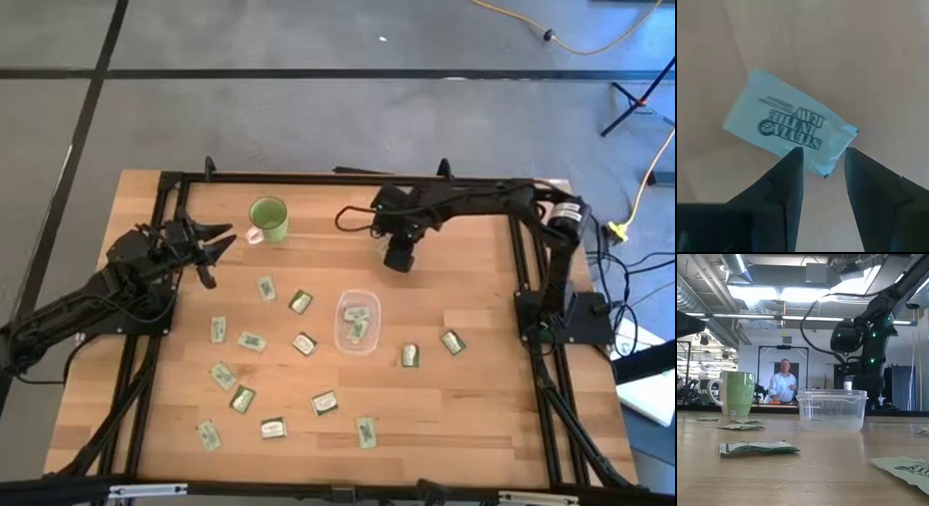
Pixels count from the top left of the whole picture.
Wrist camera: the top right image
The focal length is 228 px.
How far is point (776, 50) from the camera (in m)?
0.110
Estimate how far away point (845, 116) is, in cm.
11.8
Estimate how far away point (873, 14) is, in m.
0.111
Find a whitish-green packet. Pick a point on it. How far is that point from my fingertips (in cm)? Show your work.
Where the fingertips would meet: at (822, 164), depth ≈ 10.9 cm
Whitish-green packet: at (787, 131), depth ≈ 11.7 cm
Ahead = object depth - fingertip depth = 11.7 - 10.9 = 0.8 cm
Right of the fingertips ≈ -1.7 cm
Down from the fingertips ≈ -1.5 cm
Distance = sqrt(ahead^2 + right^2 + down^2) = sqrt(0.8^2 + (-1.7)^2 + (-1.5)^2) = 2.4 cm
